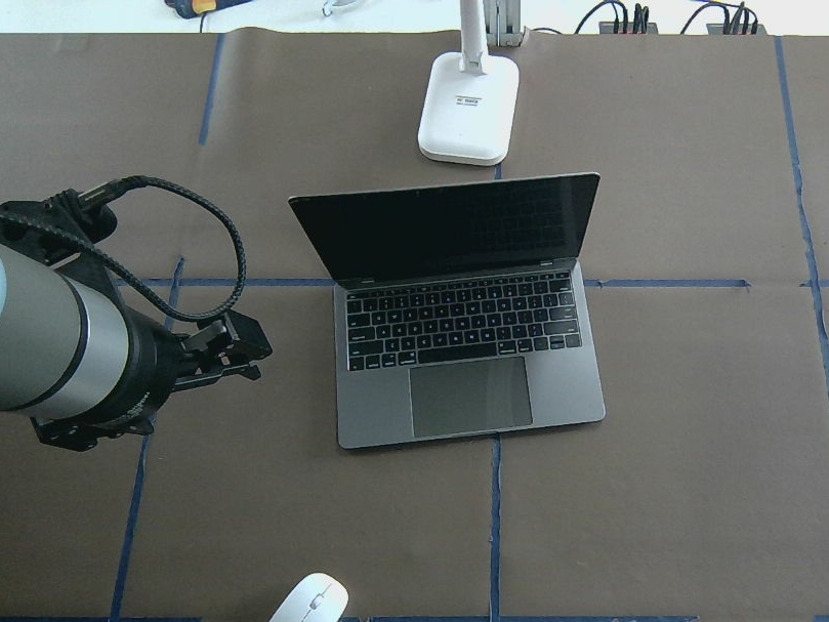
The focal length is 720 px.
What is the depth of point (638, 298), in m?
0.892
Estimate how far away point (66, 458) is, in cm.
81.6
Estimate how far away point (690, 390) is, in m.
0.852
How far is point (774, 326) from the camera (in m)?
0.884
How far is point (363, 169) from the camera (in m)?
0.955
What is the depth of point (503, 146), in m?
0.964
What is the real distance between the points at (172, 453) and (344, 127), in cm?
48.3
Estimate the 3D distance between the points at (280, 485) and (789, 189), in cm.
74.3
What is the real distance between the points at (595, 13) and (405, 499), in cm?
85.5
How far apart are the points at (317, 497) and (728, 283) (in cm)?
55.8
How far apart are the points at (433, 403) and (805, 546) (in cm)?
44.4
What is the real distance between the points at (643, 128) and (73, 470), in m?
0.827
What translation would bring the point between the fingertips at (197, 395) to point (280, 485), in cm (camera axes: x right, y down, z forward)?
-1.3, 11.0, 24.1
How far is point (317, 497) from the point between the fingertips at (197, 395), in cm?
26.6
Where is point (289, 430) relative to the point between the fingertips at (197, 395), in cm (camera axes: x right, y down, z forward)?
-1.0, 5.1, 26.2
